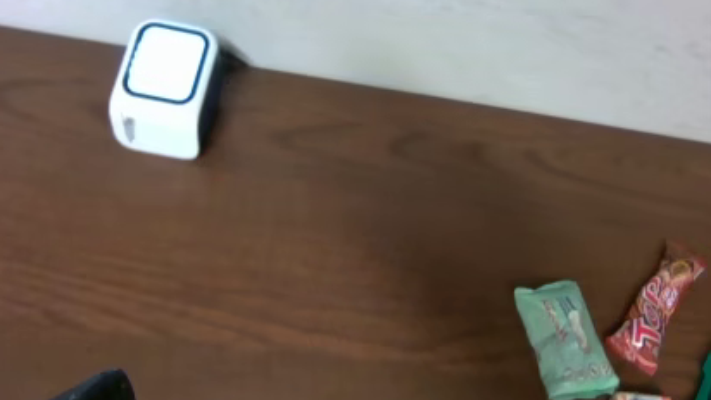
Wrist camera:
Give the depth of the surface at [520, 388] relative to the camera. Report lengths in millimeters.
Its depth is about 506 millimeters.
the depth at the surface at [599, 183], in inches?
Approximately 25.5 inches.
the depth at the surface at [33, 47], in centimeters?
Somewhere near 69.7 centimeters.
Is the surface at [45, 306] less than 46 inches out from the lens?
Yes.
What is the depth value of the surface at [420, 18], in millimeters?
About 595 millimeters.
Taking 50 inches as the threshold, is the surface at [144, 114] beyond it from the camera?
No.
